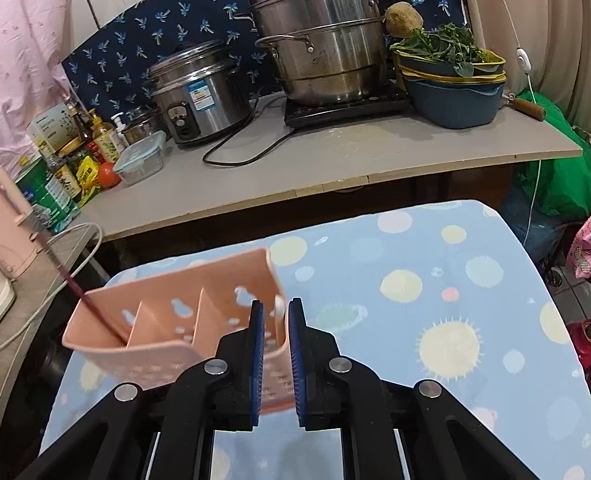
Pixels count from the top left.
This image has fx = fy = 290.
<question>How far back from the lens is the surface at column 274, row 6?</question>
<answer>17.3 in</answer>
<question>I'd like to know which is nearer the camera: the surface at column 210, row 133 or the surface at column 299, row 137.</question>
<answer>the surface at column 299, row 137</answer>
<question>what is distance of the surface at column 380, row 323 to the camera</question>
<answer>11.1 in</answer>
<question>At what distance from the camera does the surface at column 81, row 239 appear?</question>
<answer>19.1 in</answer>
